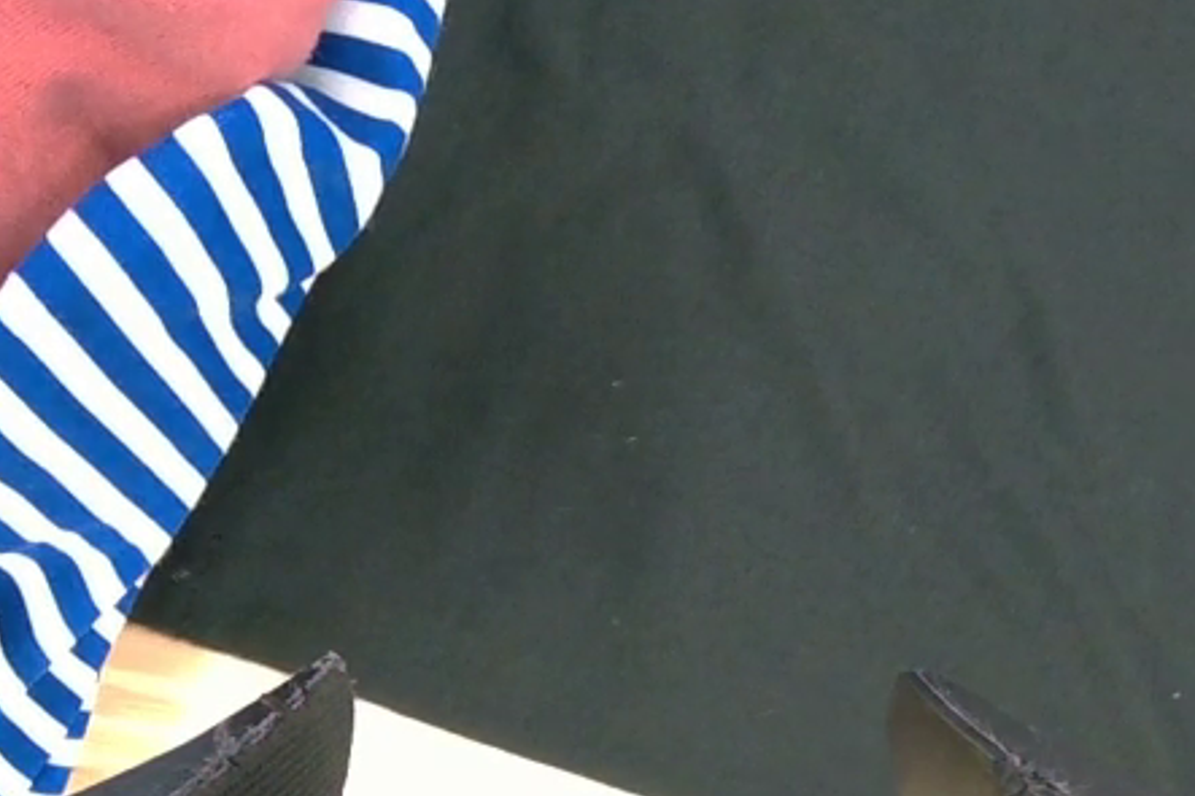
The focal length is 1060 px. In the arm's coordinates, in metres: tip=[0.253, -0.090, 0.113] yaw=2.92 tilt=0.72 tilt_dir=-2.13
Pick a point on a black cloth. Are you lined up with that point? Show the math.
Black cloth: at (994, 298)
Spot straight below the gripper: (509, 553)
Gap right in the picture ≈ 0.122 m
Gap up in the picture ≈ 0.058 m
Picture right, in the arm's axes = (cos(yaw), sin(yaw)) = (cos(2.92), sin(2.92)) = (-0.976, 0.220)
Picture up, in the arm's axes = (-sin(yaw), cos(yaw)) = (-0.220, -0.976)
Move = gap right × picture right + gap up × picture up = 0.122 × (-0.976, 0.220) + 0.058 × (-0.220, -0.976) = (-0.132, -0.030) m
Goal = tip + move = (0.253, -0.090) + (-0.132, -0.030) = (0.121, -0.120) m
Distance to move = √((-0.132)² + (-0.030)²) = 0.135 m
Lined up (within 0.02 m)? 0.135 ≥ 0.02, so no
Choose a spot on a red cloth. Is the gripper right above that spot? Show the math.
Red cloth: at (66, 33)
Spot straight below the gripper: (509, 553)
Gap right in the picture ≈ -0.065 m
Gap up in the picture ≈ 0.082 m
Picture right, in the arm's axes = (cos(yaw), sin(yaw)) = (cos(2.92), sin(2.92)) = (-0.976, 0.220)
Picture up, in the arm's axes = (-sin(yaw), cos(yaw)) = (-0.220, -0.976)
Move = gap right × picture right + gap up × picture up = -0.065 × (-0.976, 0.220) + 0.082 × (-0.220, -0.976) = (0.045, -0.094) m
Goal = tip + move = (0.253, -0.090) + (0.045, -0.094) = (0.298, -0.184) m
Distance to move = √(0.045² + (-0.094)²) = 0.104 m
Lined up (within 0.02 m)? 0.104 ≥ 0.02, so no
